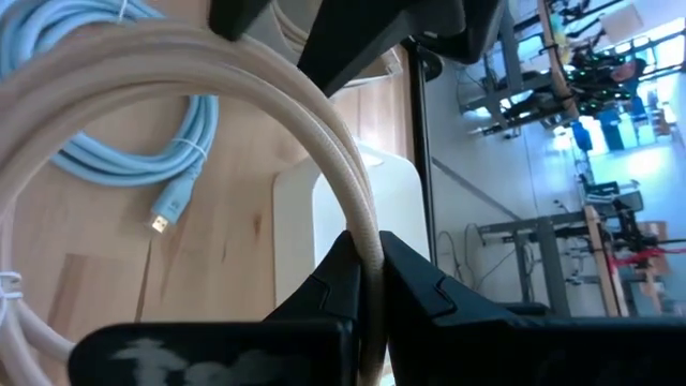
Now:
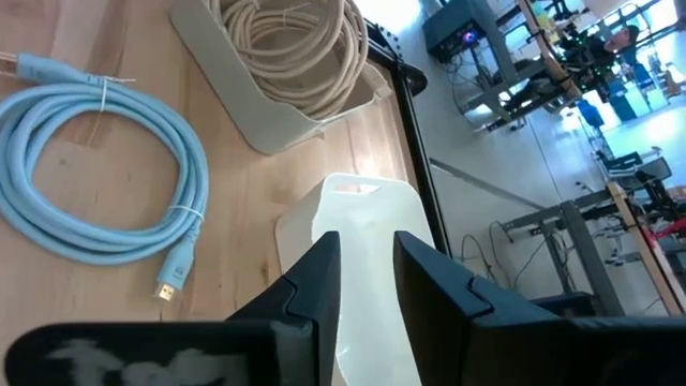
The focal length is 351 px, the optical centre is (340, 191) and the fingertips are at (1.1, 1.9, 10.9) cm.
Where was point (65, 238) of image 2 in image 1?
[65, 149]
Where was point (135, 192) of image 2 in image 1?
[141, 117]
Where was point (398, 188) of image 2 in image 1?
[401, 165]
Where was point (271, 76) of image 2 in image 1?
[296, 26]
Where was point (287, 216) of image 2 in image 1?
[288, 173]
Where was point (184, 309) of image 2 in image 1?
[175, 244]
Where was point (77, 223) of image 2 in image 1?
[80, 135]
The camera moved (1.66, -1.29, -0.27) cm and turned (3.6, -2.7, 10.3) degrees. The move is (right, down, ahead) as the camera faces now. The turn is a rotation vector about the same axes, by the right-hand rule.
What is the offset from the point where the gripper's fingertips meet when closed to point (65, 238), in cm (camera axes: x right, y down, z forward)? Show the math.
Match in image 1: (65, 149)
Lens distortion: small
Corrected for the turn = (65, 149) rotated by (-3.6, 2.7, -10.3) degrees = (90, 219)
Disparity in x = 90 - 65 = 25 px
Pixels from centre = 90 - 340 = -250 px
Depth = (focal length · move right - pixels from centre · move ahead) / disparity = (351 · 1.66 - (-250) · (-0.27)) / 25 = (582.66 - 67.5) / 25 = 515.16 / 25 = 20.6 cm
Right of the camera ≈ -16.4 cm
Down from the camera ≈ 2.8 cm
Offset = (right, down, depth) - fingertips = (-16.4, 2.8, 20.6) - (1.1, 1.9, 10.9) = (-17.5, 0.9, 9.7) cm
Between the fingers? no
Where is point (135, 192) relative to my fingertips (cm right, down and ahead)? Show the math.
Match in image 1: (141, 117)
Lens distortion: small
Corrected for the turn = (141, 117) rotated by (-3.6, 2.7, -10.3) degrees = (156, 175)
Disparity in x = 156 - 135 = 21 px
Pixels from centre = 156 - 340 = -184 px
Depth = (focal length · move right - pixels from centre · move ahead) / disparity = (351 · 1.66 - (-184) · (-0.27)) / 21 = (582.66 - 49.68) / 21 = 532.98 / 21 = 25.4 cm
Right of the camera ≈ -15.0 cm
Down from the camera ≈ 0.1 cm
Offset = (right, down, depth) - fingertips = (-15.0, 0.1, 25.4) - (1.1, 1.9, 10.9) = (-16.1, -1.8, 14.5) cm
Between the fingers? no
